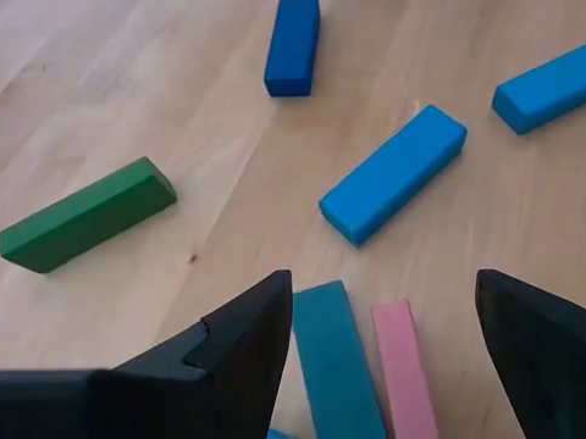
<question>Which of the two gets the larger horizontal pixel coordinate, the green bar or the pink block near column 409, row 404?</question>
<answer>the pink block</answer>
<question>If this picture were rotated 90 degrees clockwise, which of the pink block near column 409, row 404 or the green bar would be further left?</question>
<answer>the pink block</answer>
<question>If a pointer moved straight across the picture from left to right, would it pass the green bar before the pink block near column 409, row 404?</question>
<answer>yes</answer>
